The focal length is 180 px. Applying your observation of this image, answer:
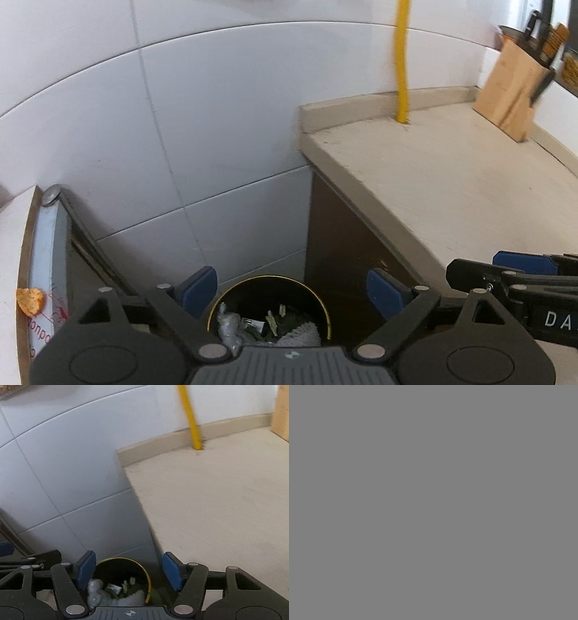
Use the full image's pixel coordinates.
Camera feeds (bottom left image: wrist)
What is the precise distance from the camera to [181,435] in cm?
42.8

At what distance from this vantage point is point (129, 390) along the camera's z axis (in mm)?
343

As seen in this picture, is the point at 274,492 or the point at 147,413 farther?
the point at 147,413

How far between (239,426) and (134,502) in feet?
1.30

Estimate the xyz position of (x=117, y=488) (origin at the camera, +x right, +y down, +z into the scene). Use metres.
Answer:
(-0.069, -0.036, 0.475)

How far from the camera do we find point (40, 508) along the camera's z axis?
0.43 m

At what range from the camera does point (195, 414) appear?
421mm

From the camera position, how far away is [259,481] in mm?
301

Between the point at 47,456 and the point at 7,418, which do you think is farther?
the point at 47,456

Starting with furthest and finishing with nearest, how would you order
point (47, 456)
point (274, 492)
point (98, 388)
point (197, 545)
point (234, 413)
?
point (234, 413)
point (47, 456)
point (98, 388)
point (274, 492)
point (197, 545)

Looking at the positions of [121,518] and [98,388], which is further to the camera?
[121,518]

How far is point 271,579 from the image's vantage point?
167mm

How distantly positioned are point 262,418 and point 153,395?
1.310 ft

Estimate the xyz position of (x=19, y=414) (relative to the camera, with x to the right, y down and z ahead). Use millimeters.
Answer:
(-253, -189, 282)

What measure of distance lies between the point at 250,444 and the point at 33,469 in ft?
1.79

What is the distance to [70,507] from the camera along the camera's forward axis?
1.506 feet

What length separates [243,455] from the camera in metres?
0.38

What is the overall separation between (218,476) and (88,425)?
0.947ft

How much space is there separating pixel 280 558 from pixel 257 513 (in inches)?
3.38

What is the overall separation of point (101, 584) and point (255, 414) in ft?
2.43

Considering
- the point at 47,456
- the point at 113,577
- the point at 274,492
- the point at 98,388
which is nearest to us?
the point at 274,492

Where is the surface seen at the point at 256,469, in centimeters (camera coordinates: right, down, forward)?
(23.6, -7.1, 33.0)

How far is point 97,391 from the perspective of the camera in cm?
32.1
